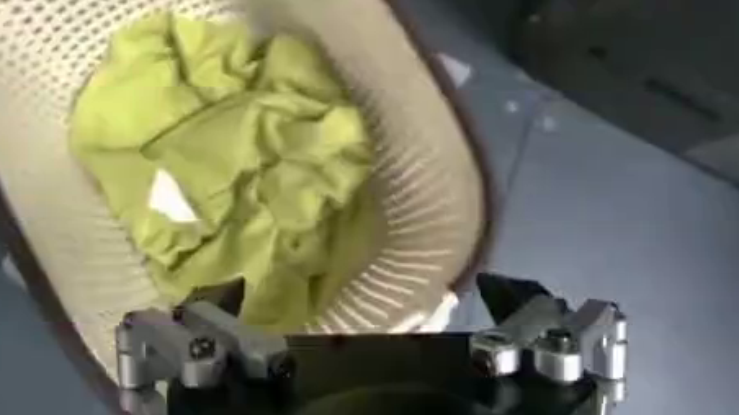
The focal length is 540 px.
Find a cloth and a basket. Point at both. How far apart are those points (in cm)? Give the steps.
Cloth: pixel (236, 174), depth ~ 51.4 cm
Basket: pixel (17, 51), depth ~ 45.1 cm
Offset in the image plane ~ 20.2 cm
Depth offset = 51.4 - 45.1 = 6.3 cm
Straight-line distance = sqrt(offset in the image plane**2 + depth offset**2) = sqrt(20.2**2 + 6.3**2) = 21.2 cm
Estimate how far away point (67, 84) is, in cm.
52.4
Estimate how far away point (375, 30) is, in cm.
42.8
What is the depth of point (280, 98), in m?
0.487
